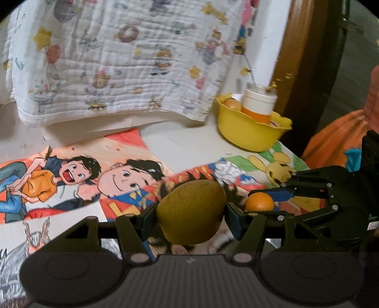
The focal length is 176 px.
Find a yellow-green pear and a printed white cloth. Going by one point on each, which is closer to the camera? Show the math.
Yellow-green pear: pixel (192, 212), depth ≈ 12.7 cm
Printed white cloth: pixel (133, 71), depth ≈ 26.9 cm
Comparison: 12.7 < 26.9
Closer to the camera: yellow-green pear
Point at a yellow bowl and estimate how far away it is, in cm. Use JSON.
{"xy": [246, 134], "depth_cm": 39.3}
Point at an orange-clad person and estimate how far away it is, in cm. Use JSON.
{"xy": [336, 142], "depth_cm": 51.4}
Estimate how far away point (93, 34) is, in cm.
17.9
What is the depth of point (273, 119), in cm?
46.0
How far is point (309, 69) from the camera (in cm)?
43.4
